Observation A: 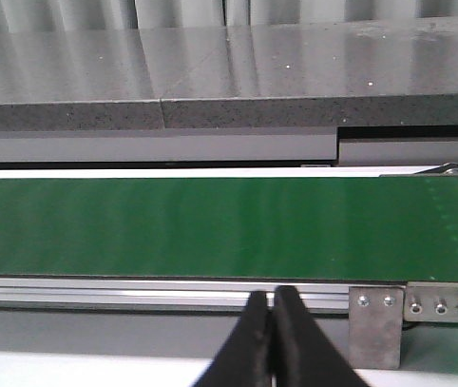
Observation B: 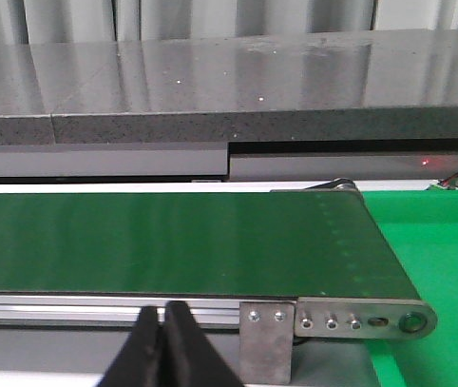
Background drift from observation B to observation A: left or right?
right
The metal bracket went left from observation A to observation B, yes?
yes
